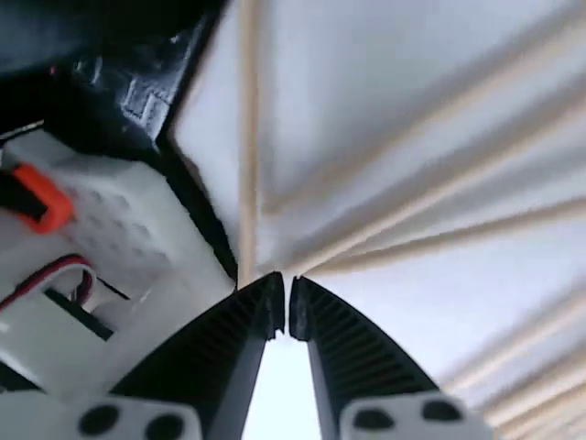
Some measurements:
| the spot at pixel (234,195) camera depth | 150 mm. |
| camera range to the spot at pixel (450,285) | 140 mm. |
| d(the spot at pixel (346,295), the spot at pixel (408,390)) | 76 mm. |
